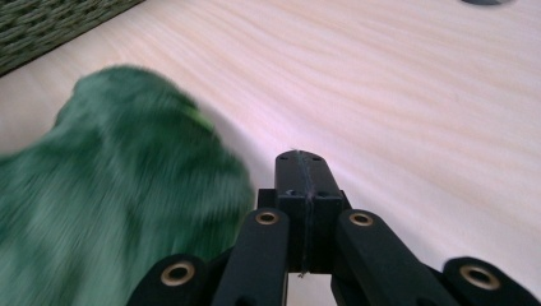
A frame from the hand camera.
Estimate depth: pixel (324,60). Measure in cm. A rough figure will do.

around 22 centimeters

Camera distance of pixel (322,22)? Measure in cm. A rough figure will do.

around 25 centimeters

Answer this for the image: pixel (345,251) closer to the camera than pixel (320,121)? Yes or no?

yes

